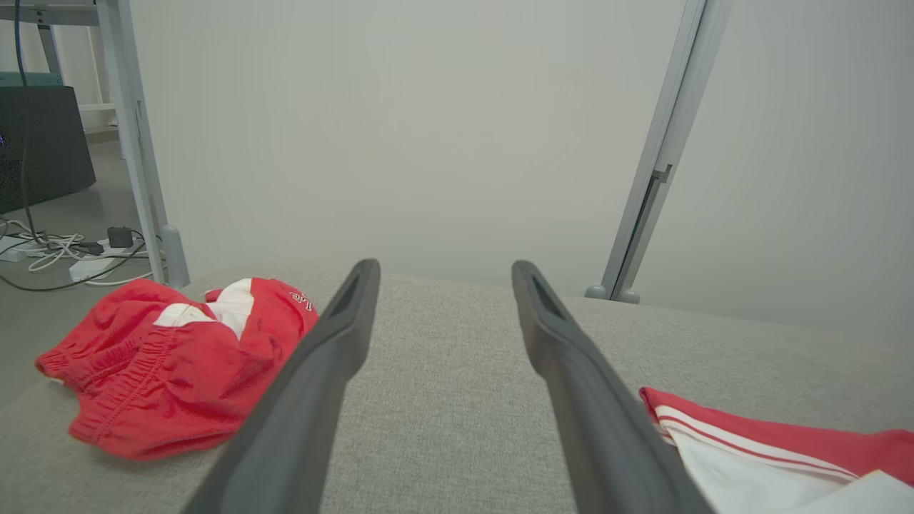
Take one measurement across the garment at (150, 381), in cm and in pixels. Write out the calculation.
True span: about 17.8 cm
Opposite edges: (86, 441), (262, 279)
Apparent span = sqrt((262 - 86)^2 + (441 - 279)^2) = 239 px
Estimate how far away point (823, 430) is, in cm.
25.2
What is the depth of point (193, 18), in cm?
61.4
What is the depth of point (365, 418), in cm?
24.0
